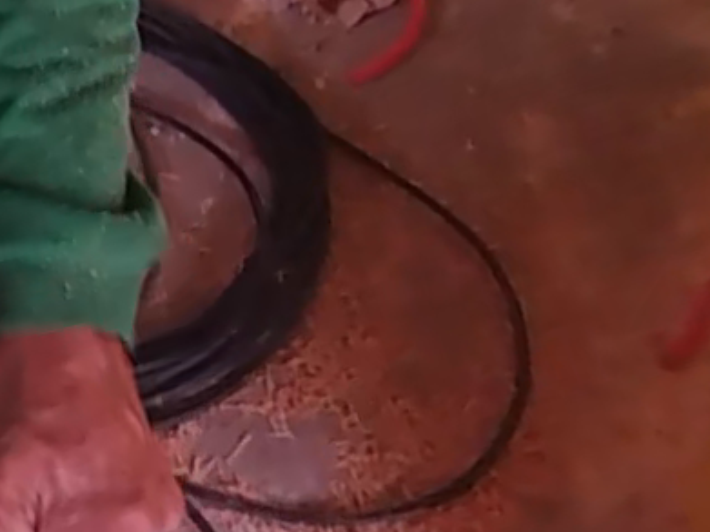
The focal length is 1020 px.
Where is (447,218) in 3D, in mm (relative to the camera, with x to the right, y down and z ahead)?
(114, -69, 1473)

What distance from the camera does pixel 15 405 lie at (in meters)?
0.316

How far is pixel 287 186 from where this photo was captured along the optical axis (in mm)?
1453

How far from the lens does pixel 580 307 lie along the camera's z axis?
148.1cm

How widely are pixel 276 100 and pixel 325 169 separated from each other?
156 mm

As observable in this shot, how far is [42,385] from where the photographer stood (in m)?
0.323

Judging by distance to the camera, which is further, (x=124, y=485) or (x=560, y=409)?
(x=560, y=409)

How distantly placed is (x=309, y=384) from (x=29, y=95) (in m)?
0.985

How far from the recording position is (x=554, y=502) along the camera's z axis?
4.408 feet

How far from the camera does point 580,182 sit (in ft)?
5.092

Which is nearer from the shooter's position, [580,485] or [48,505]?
[48,505]

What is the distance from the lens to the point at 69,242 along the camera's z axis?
13.15 inches

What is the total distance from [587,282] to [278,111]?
474 mm

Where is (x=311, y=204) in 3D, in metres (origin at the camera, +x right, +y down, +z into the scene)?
(-0.065, -0.086, 1.438)

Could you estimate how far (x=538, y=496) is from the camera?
4.448ft

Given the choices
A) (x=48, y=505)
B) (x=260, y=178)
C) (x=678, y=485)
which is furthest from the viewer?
(x=260, y=178)

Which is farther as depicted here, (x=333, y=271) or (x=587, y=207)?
(x=587, y=207)

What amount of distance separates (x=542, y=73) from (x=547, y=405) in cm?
48.6

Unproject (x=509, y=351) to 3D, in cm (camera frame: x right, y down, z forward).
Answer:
(17.3, 9.9, 136.8)

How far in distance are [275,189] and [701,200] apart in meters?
0.582

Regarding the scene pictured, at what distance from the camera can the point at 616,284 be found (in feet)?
4.855

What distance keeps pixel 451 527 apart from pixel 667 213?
563 mm

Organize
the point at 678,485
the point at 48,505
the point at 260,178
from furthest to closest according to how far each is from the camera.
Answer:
the point at 260,178 > the point at 678,485 > the point at 48,505
